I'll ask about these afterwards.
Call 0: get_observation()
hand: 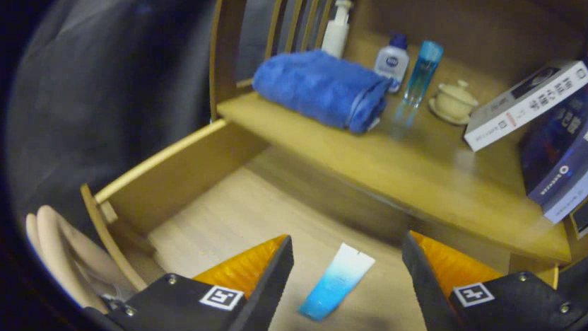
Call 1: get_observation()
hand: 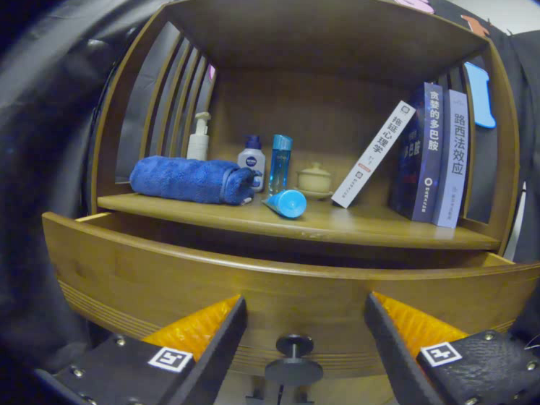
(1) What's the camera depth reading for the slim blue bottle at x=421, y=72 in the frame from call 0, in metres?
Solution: Its depth is about 0.318 m.
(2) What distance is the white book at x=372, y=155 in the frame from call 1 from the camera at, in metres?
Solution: 0.358 m or so.
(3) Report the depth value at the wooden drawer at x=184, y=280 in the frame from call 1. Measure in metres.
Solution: About 0.143 m from the camera.
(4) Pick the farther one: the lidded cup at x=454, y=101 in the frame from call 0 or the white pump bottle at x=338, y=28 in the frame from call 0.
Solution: The white pump bottle is further away.
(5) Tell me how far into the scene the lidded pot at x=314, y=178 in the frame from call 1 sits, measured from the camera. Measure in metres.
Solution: Estimated at 0.439 m.
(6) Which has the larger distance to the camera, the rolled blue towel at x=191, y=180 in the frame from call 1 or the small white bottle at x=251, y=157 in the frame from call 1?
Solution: The small white bottle is further away.
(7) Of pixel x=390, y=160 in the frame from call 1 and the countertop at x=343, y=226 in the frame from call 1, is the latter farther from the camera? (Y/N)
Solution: N
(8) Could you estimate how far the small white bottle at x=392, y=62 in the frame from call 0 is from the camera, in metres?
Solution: It's 0.348 m away.
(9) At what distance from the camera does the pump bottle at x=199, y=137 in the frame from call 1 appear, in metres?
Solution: The camera is 0.462 m from the pump bottle at x=199, y=137 in the frame from call 1.
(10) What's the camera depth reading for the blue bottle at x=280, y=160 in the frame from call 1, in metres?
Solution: 0.467 m from the camera.
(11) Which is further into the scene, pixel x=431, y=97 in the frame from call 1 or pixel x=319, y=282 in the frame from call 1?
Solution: It's pixel x=431, y=97 in the frame from call 1.
